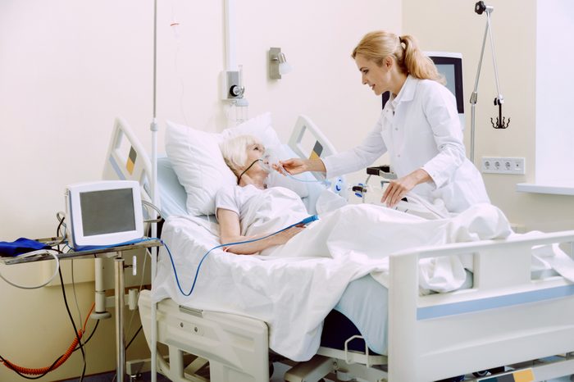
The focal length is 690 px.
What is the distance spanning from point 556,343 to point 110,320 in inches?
81.2

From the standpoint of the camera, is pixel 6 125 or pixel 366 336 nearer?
pixel 366 336

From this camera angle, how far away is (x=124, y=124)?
2.86 meters

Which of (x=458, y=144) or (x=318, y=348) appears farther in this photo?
(x=458, y=144)

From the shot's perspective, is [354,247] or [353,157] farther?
[353,157]

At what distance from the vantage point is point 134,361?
3.04 m

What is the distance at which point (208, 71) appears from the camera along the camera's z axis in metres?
3.55

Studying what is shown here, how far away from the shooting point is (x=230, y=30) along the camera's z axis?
3.59 m

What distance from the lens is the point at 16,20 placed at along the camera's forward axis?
3018mm

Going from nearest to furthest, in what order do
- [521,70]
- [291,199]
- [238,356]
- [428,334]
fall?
[428,334]
[238,356]
[291,199]
[521,70]

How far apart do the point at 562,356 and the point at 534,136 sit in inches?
55.8

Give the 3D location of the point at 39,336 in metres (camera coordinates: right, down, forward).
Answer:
(-1.12, 0.66, 3.13)

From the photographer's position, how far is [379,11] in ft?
13.9

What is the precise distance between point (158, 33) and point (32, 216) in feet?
3.51

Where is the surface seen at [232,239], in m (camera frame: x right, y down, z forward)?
(-0.21, 0.19, 2.63)

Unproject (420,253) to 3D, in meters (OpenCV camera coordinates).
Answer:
(0.35, 0.17, 1.82)

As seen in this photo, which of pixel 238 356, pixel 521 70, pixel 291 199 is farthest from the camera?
pixel 521 70

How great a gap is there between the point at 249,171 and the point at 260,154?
0.09 metres

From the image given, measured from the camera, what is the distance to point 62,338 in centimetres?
319

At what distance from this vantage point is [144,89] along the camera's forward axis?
131 inches

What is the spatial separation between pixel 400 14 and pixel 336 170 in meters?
1.72

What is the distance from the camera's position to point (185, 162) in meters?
2.94

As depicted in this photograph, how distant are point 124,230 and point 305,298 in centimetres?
75
